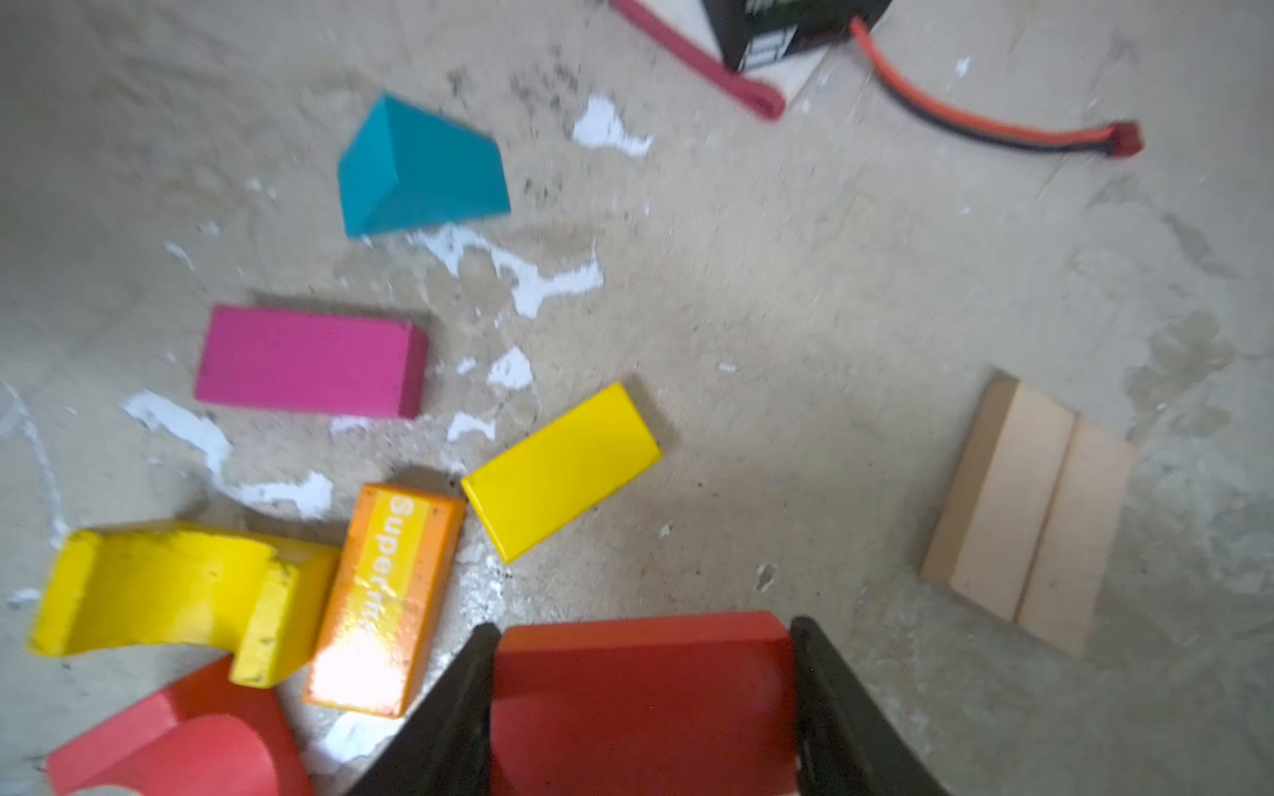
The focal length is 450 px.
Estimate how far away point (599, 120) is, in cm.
17.8
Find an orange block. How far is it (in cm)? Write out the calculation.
Position in the image: (405, 529)
Opposite edges: (333, 587), (437, 616)
Span in the image = √((437 − 333)² + (616 − 587)²) = 108 px
True span ≈ 3.0 cm
Depth = focal length × true span / span in the image = 450 × 3.0 / 108 = 12.5 cm
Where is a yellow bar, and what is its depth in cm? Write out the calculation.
Position in the image: (590, 452)
Opposite edges: (483, 522), (642, 420)
Span in the image = √((642 − 483)² + (522 − 420)²) = 189 px
True span ≈ 5.7 cm
Depth = focal length × true span / span in the image = 450 × 5.7 / 189 = 13.6 cm
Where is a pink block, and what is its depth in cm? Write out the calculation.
Position in the image: (285, 360)
Opposite edges: (307, 411), (315, 315)
Span in the image = √((315 − 307)² + (411 − 315)²) = 96 px
True span ≈ 2.8 cm
Depth = focal length × true span / span in the image = 450 × 2.8 / 96 = 13.1 cm
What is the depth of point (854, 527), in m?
0.16
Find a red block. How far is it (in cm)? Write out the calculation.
Position in the image: (639, 706)
Opposite edges: (492, 704), (795, 704)
Span in the image = 795 − 492 = 303 px
True span ≈ 5.8 cm
Depth = focal length × true span / span in the image = 450 × 5.8 / 303 = 8.6 cm
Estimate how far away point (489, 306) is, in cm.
16.2
